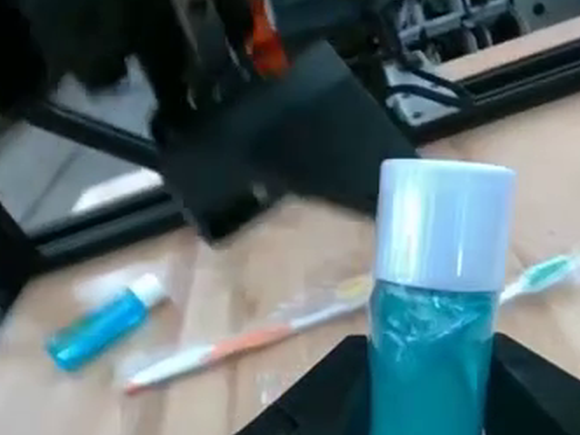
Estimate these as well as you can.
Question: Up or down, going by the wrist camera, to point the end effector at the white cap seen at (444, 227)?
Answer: up

